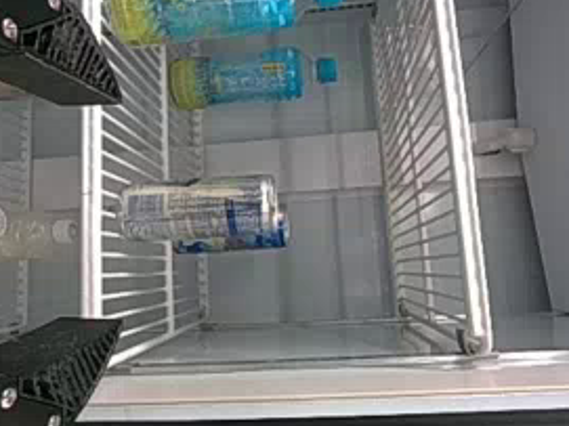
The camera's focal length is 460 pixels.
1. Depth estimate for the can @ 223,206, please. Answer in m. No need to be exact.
Roughly 0.39 metres from the viewpoint.
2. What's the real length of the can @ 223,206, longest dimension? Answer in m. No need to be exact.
Probably 0.13 metres.
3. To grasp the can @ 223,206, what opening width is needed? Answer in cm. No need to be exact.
That'd be about 5 centimetres.
